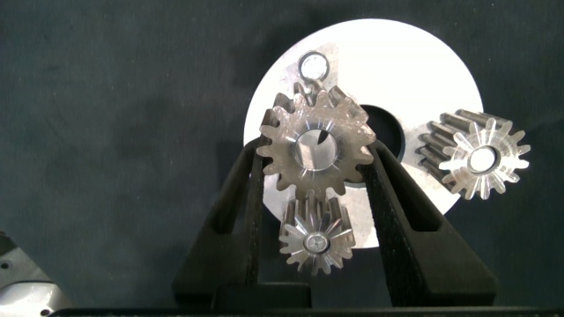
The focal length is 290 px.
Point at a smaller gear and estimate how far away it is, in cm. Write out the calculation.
Pixel: (315, 229)
Endpoints: (279, 237), (351, 232)
Size in pixels = sqrt((351 - 279)**2 + (237 - 232)**2) = 72 px
True size ~ 4.0 cm
Depth = focal length * true size / size in pixels = 290 * 4.0 / 72 = 16.1 cm
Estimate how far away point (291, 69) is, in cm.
15.6
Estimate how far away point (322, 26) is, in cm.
15.3
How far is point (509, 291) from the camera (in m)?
0.199
